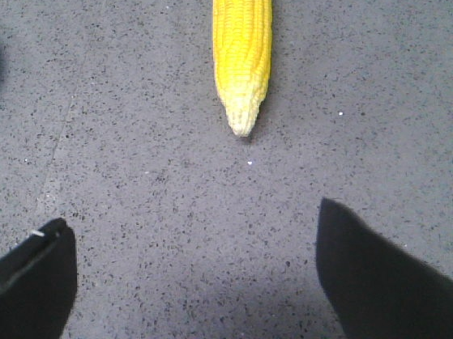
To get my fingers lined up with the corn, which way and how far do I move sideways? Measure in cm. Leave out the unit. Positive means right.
+3.5
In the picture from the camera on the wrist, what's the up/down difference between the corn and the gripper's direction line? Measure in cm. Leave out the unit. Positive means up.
+3.2
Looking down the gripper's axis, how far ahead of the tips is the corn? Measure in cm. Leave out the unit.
21.2
